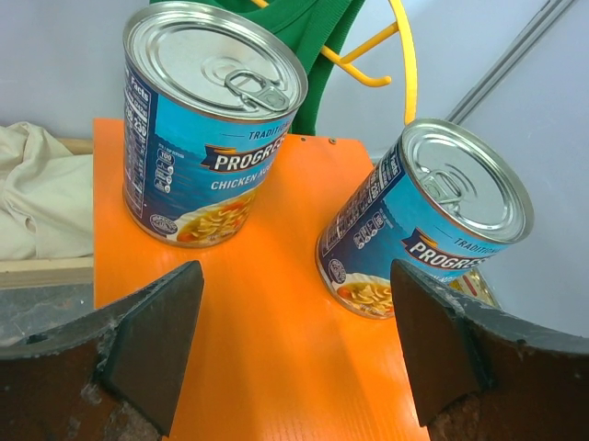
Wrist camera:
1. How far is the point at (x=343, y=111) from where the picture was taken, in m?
around 0.769 meters
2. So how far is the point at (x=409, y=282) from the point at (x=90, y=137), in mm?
around 637 millimeters
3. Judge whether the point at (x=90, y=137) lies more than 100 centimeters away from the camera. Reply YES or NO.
NO
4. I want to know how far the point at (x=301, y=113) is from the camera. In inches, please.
around 14.0 inches
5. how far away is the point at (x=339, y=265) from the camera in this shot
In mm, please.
around 234 millimeters
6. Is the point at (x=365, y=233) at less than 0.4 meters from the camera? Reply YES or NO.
YES
